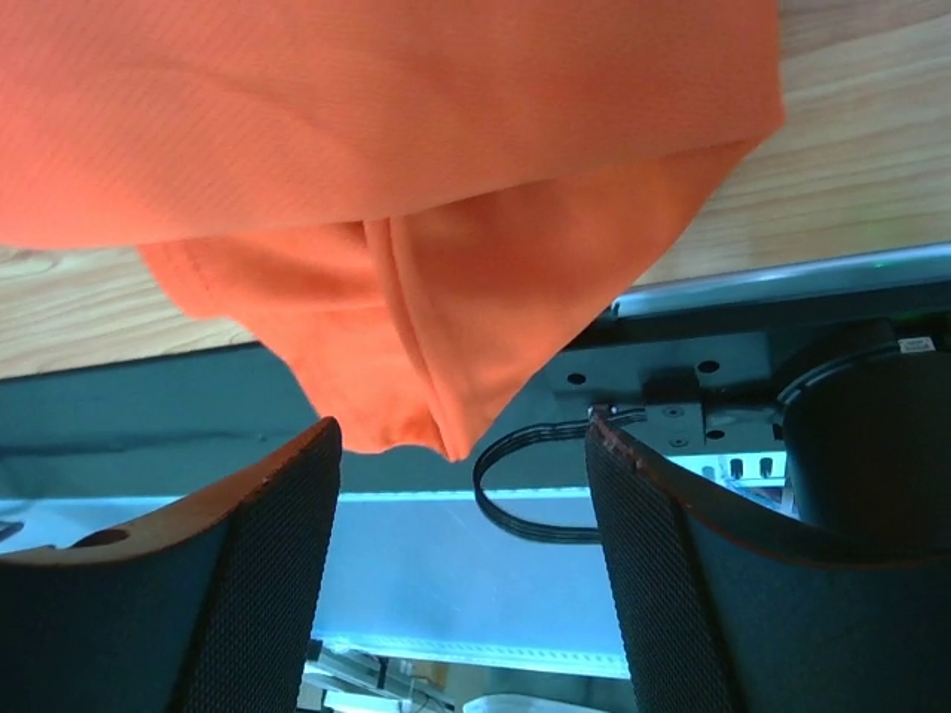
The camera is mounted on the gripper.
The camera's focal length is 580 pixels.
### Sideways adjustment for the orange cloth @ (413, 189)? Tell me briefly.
0.010 m to the left or so.

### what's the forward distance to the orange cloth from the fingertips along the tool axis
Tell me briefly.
Roughly 0.018 m.

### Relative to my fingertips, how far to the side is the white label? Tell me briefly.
Around 0.112 m to the right.

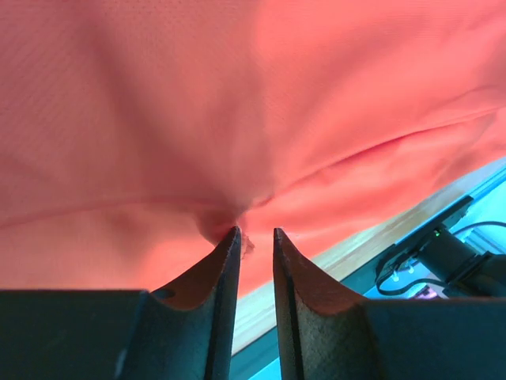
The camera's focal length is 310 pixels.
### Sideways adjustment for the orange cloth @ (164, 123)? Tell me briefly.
0.032 m to the left or so.

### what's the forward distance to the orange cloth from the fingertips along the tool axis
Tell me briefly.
Roughly 0.008 m.

